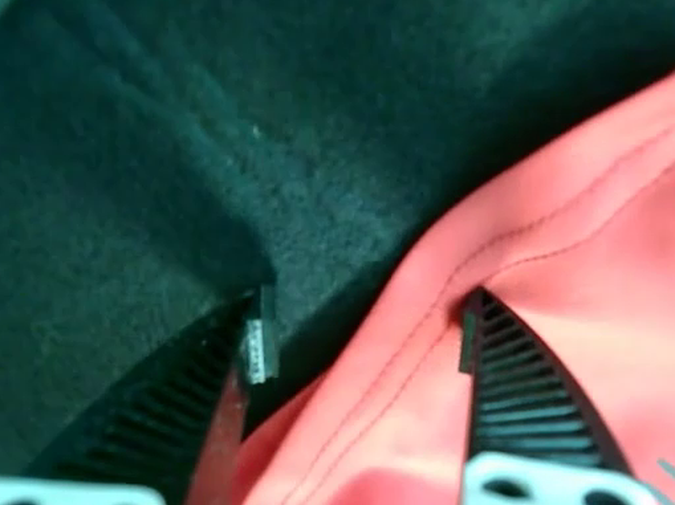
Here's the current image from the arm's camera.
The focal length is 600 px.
line length the point at x=288, y=27 to the red cloth @ x=605, y=284 (cm): 9.4
depth at the point at x=362, y=330 (cm): 14.9
the red cloth @ x=605, y=284 depth estimate (cm): 14.1
distance between the point at x=499, y=167 and the point at x=362, y=330 (cm): 5.2
distance camera to the point at x=288, y=27 (cm): 13.1
